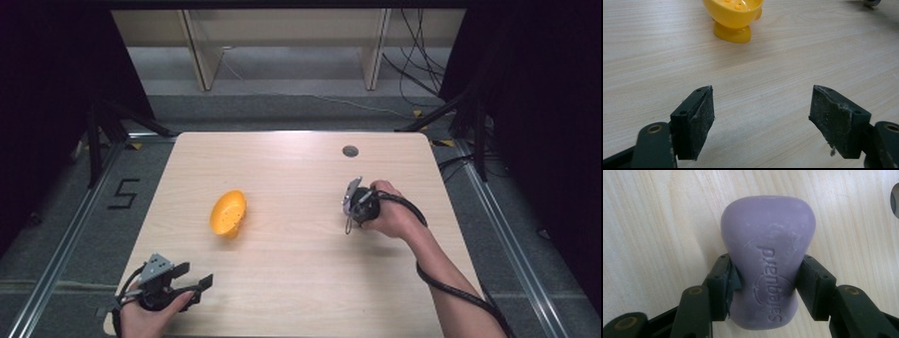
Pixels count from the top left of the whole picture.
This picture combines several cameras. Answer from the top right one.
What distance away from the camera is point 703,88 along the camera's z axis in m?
0.090

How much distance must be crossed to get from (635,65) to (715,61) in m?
0.078

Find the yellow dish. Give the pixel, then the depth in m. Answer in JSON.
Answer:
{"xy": [733, 13], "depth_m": 0.145}

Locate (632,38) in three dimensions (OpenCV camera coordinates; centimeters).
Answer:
(-13.3, -5.1, 16.8)

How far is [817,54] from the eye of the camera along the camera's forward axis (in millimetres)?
218

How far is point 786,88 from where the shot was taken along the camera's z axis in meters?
0.170

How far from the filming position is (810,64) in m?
0.201

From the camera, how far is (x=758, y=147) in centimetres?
12.7

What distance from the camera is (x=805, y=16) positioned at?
27.7 cm

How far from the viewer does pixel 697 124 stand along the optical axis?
0.072m

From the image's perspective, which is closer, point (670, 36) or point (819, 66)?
point (670, 36)

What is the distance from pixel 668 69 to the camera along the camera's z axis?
0.154 m

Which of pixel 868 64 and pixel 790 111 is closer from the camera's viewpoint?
pixel 790 111

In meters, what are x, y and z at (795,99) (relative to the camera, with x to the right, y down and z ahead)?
(0.048, 0.017, 0.163)

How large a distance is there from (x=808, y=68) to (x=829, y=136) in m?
0.128

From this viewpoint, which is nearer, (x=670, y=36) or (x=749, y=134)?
(x=749, y=134)

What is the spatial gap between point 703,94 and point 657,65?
0.337 ft

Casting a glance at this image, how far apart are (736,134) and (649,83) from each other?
93 mm
